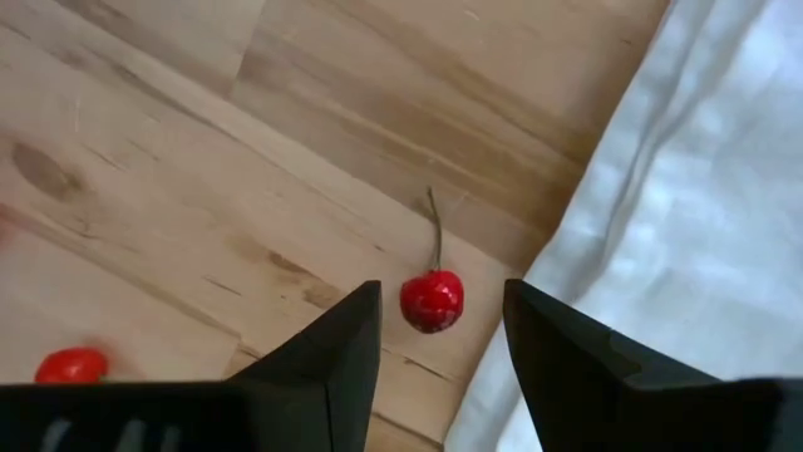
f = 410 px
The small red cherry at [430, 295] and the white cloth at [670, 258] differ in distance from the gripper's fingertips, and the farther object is the white cloth.
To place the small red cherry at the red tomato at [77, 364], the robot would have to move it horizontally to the left in the image.
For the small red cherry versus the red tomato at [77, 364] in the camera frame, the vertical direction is up.
